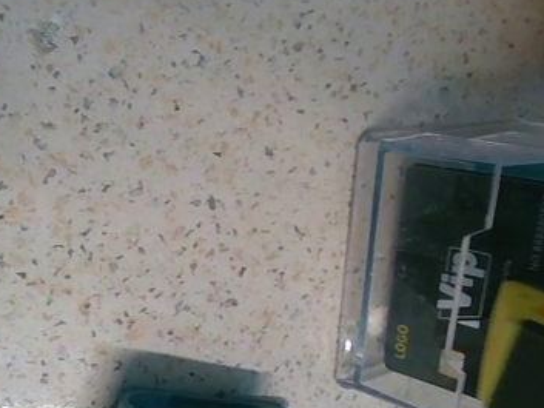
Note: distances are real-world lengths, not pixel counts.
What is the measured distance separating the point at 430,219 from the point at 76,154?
13.9cm

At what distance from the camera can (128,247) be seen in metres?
0.18

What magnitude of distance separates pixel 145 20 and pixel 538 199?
0.15 metres

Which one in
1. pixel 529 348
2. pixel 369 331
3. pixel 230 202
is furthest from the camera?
pixel 369 331

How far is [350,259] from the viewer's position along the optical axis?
241 millimetres

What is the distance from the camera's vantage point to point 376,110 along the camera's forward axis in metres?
0.23

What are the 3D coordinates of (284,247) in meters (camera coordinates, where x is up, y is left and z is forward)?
(-0.016, -0.004, 0.218)

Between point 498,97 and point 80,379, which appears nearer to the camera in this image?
point 80,379

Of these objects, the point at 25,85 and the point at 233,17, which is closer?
the point at 25,85

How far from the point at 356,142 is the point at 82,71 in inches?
4.19

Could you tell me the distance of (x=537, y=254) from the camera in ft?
0.73

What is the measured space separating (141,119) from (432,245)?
0.13 meters

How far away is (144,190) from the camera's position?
179 millimetres

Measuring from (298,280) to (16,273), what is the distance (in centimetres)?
10.5

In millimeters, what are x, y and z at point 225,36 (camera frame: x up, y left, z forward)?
(51, 14, 183)

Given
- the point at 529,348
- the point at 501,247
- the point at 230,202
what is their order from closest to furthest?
1. the point at 529,348
2. the point at 230,202
3. the point at 501,247

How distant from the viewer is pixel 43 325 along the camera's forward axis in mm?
170

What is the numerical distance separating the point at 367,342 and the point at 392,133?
0.09 m

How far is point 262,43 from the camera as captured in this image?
0.19m

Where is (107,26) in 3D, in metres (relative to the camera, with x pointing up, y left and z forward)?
(0.048, 0.045, 0.160)

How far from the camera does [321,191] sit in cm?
22.2

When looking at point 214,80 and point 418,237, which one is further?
point 418,237

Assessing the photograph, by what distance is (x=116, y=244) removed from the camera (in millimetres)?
178
